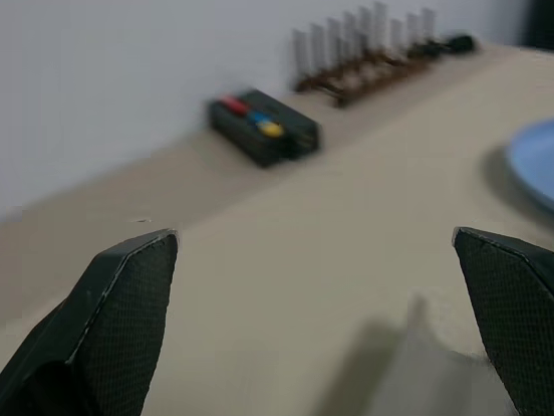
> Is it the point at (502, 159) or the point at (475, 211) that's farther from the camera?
the point at (502, 159)
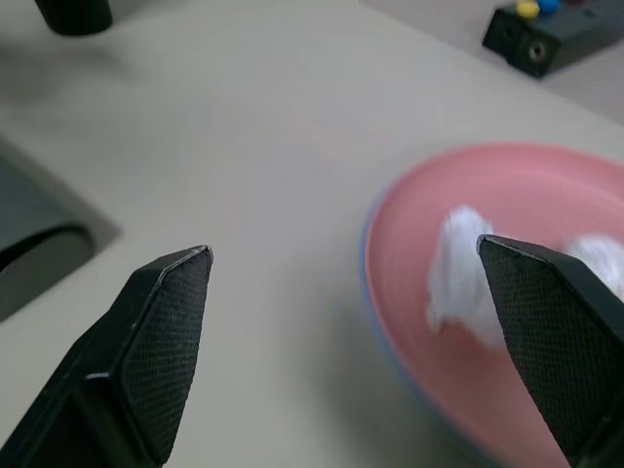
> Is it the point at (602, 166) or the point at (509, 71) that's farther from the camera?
the point at (509, 71)
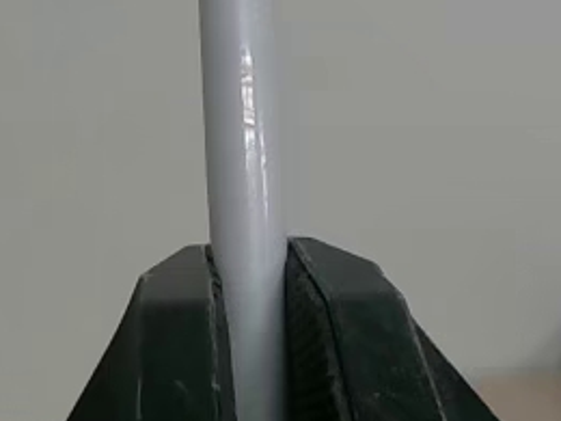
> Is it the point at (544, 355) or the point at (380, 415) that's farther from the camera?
the point at (544, 355)
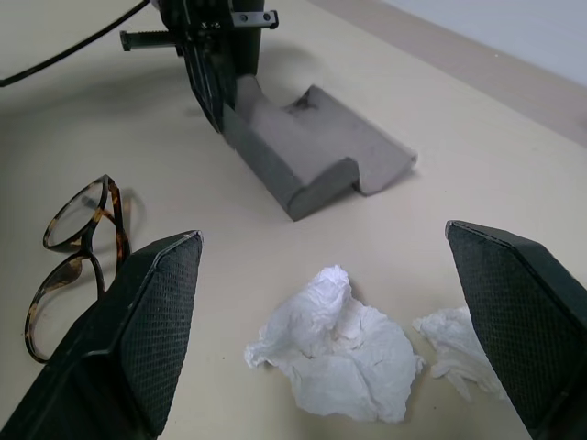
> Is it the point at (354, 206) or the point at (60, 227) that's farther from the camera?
the point at (354, 206)
